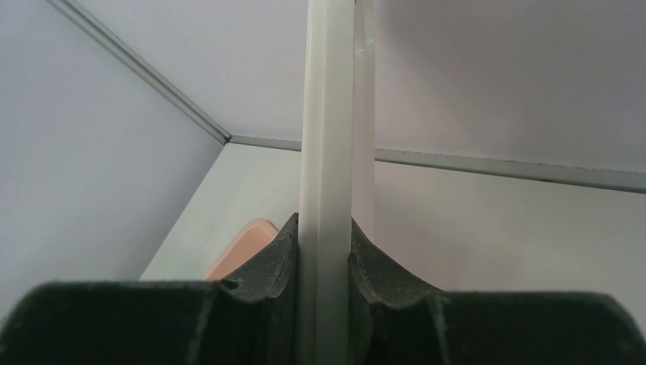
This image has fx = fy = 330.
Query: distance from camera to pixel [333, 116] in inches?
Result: 4.1in
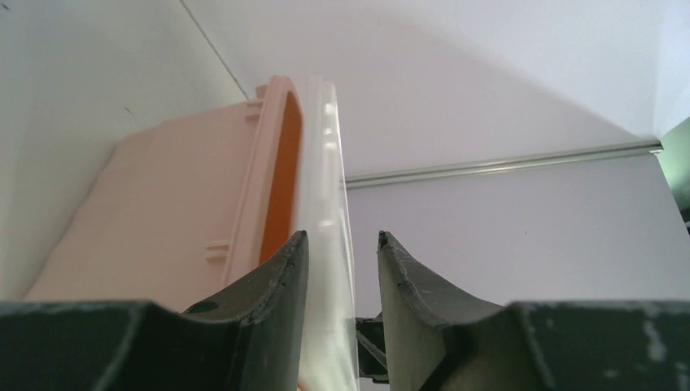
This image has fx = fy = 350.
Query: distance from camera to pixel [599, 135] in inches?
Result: 33.9in
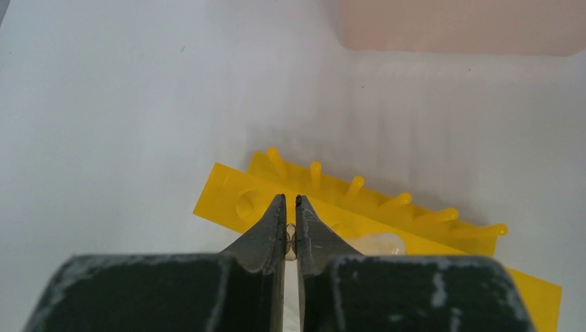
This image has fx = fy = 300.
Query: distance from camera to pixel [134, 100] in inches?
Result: 13.0in
